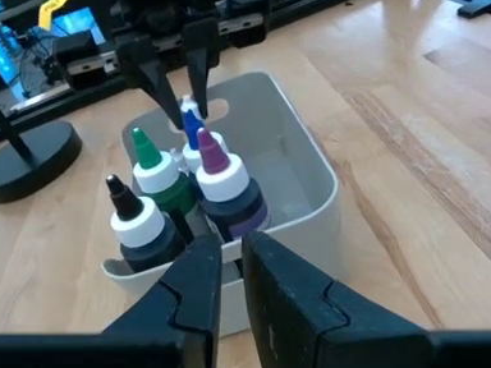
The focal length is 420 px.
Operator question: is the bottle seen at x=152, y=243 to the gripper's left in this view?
yes
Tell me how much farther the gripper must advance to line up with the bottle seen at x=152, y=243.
The gripper's remaining advance to be level with the bottle seen at x=152, y=243 is 11.4 centimeters.
